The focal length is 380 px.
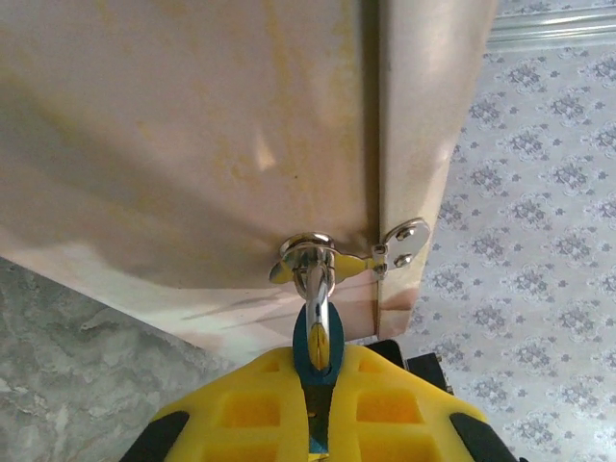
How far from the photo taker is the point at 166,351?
0.21 meters

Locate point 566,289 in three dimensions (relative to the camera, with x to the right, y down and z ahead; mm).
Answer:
(407, 92, 599)

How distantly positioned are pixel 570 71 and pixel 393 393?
0.76m

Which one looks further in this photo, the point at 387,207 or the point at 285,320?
the point at 285,320

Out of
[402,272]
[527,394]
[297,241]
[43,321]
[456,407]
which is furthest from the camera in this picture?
[527,394]

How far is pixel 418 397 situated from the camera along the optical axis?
6.8cm

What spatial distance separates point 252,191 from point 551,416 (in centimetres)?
71.1

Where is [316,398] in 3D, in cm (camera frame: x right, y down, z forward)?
(0.1, 3.5, 7.9)

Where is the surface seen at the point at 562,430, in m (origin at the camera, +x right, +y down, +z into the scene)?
(0.390, 0.311, 0.582)

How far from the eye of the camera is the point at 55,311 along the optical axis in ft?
0.45

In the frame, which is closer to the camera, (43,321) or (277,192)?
(277,192)

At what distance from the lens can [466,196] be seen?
0.64 metres

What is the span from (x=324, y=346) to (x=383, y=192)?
0.109 ft

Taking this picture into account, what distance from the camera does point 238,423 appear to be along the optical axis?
0.07 metres

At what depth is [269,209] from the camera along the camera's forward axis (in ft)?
0.25

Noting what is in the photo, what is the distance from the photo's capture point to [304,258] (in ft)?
0.28

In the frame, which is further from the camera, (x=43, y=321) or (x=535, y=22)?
(x=535, y=22)

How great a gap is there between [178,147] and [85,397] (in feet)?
0.46

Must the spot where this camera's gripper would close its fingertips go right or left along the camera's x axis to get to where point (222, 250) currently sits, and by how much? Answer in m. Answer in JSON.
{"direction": "left", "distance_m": 0.022}

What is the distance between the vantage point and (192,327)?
0.14 m

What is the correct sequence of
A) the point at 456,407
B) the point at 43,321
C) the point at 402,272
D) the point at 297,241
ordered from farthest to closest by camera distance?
1. the point at 43,321
2. the point at 402,272
3. the point at 297,241
4. the point at 456,407

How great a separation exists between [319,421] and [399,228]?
0.05 meters

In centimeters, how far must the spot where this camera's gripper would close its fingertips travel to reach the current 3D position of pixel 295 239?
3.5

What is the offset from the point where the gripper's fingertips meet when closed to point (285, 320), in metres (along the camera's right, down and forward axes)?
(-0.012, -0.001, 0.052)

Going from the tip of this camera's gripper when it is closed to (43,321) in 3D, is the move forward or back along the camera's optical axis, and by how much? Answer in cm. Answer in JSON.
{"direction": "forward", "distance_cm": 3.9}

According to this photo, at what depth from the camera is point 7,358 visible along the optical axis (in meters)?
0.12

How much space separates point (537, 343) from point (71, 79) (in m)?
0.70
